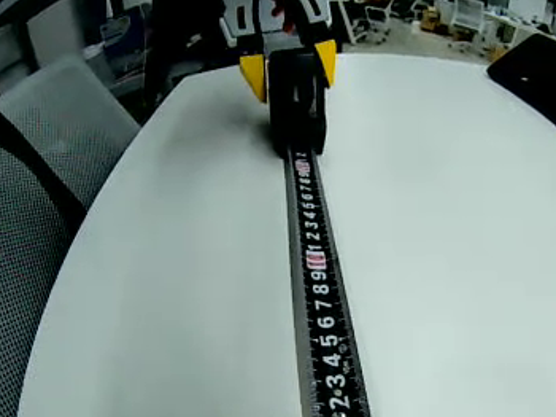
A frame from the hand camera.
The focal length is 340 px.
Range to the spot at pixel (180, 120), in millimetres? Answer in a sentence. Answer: It's 404 mm away.
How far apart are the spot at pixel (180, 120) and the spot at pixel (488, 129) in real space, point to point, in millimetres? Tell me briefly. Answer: About 357 mm, straight-line.
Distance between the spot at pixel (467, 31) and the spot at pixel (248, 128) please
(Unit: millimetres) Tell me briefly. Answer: approx 4633 mm
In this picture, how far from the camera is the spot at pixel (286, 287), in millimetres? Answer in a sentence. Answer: The camera is 182 mm from the spot at pixel (286, 287).
